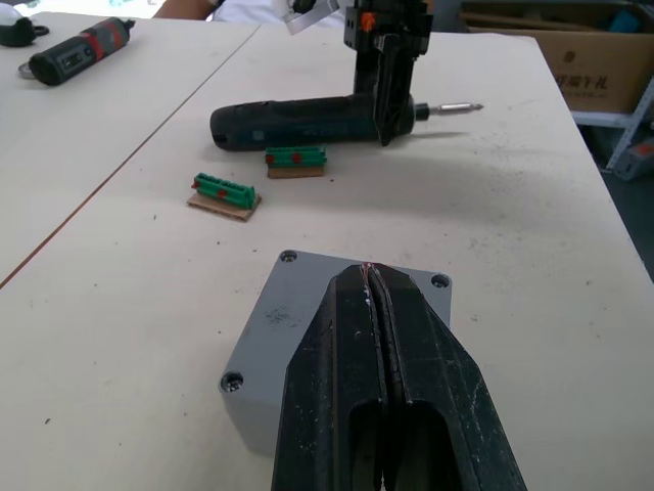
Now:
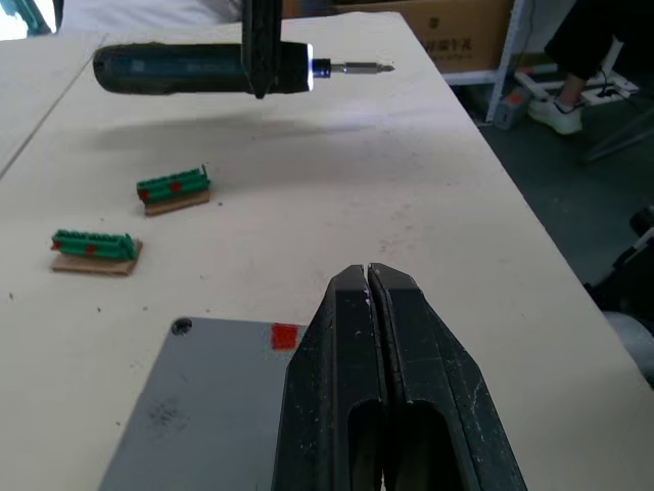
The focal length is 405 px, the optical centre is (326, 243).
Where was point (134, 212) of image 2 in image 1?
[259, 172]
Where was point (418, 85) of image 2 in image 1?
[539, 110]
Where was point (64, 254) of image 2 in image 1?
[200, 193]
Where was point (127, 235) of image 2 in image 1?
[252, 188]
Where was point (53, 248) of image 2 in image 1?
[193, 186]
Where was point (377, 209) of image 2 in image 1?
[474, 212]
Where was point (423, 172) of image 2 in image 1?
[526, 189]
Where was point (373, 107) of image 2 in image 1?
[488, 123]
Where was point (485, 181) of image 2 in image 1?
[590, 209]
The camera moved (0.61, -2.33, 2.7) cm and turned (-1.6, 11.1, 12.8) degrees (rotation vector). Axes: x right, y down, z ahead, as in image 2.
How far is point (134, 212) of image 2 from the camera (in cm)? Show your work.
Same point in image 1: (259, 172)
Lens distortion: small
With the camera's turn undone = (259, 172) rotated by (1.6, -11.1, -12.8) degrees = (158, 183)
Disparity in y = 183 - 212 = -29 px
Pixels from centre = 183 - 243 = -60 px
Depth = (focal length * move down - pixels from centre * move ahead) / disparity = (405 * (-2.33) - (-60) * 2.7) / (-29) = (-943.65 - (-162)) / (-29) = -781.65 / (-29) = 27.0 cm
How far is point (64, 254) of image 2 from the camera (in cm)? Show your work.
Same point in image 1: (200, 193)
Lens distortion: small
With the camera's turn undone = (200, 193) rotated by (1.6, -11.1, -12.8) degrees = (97, 218)
Disparity in y = 218 - 254 = -36 px
Pixels from centre = 218 - 243 = -25 px
Depth = (focal length * move down - pixels from centre * move ahead) / disparity = (405 * (-2.33) - (-25) * 2.7) / (-36) = (-943.65 - (-67.5)) / (-36) = -876.15 / (-36) = 24.3 cm
